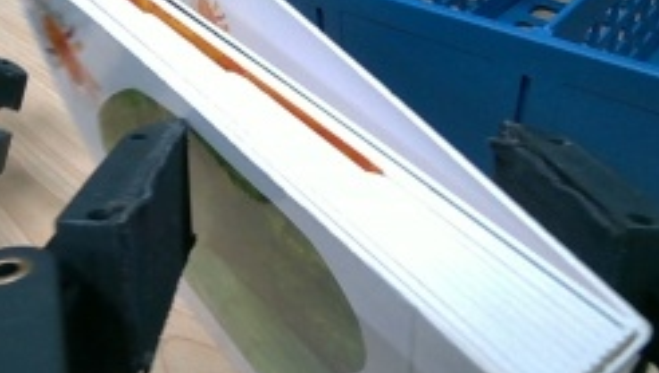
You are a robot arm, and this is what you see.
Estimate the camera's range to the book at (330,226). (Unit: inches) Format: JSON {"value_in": 3.2}
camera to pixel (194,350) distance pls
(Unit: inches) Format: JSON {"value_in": 8.1}
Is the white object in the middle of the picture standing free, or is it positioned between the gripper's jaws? It is positioned between the two black jaws of the gripper.
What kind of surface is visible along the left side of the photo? A light wood-grain surface.
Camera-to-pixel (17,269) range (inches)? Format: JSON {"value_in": 2.6}
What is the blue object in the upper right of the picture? It appears to be a blue plastic crate or basket.
